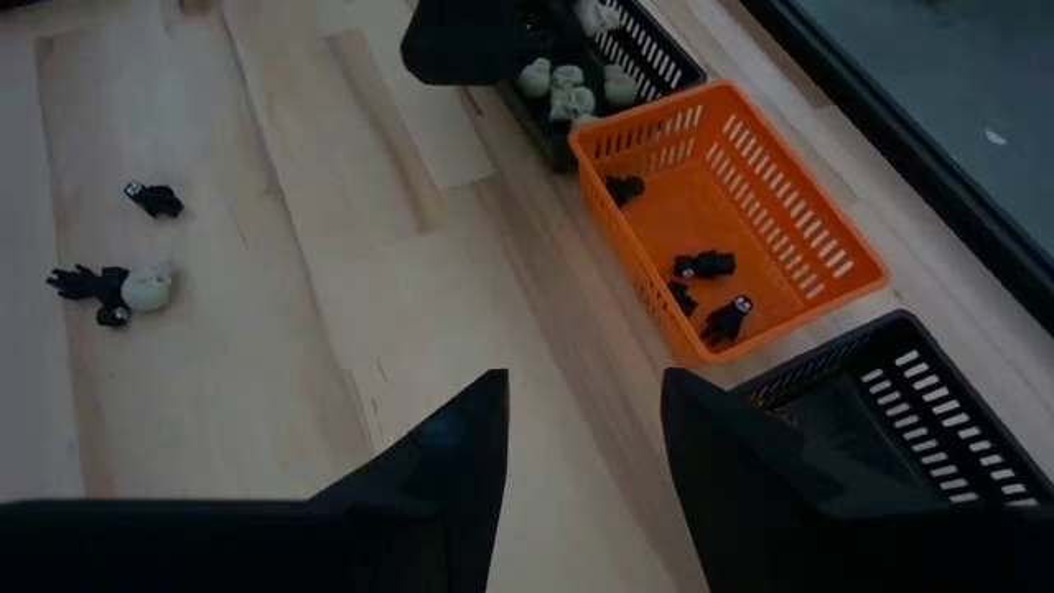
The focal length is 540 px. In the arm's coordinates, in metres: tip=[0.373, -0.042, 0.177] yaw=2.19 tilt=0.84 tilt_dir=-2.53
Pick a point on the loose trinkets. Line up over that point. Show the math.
Loose trinkets: pixel (114, 289)
Going straight down, the gripper lands at: (549, 503)
Error right in the picture ≈ -0.255 m
Error up in the picture ≈ 0.116 m
Picture right, in the arm's axes = (cos(yaw), sin(yaw)) = (cos(2.19), sin(2.19)) = (-0.580, 0.814)
Picture up, in the arm's axes = (-sin(yaw), cos(yaw)) = (-0.814, -0.580)
Move = error right * picture right + error up * picture up = -0.255 * (-0.580, 0.814) + 0.116 * (-0.814, -0.580) = (0.053, -0.275) m
New position = tip + move = (0.373, -0.042) + (0.053, -0.275) = (0.426, -0.317) m
Distance to move = sqrt(0.053^2 + (-0.275)^2) = 0.280 m
Lined up already (within 0.02 m)? 0.280 >= 0.02, so no
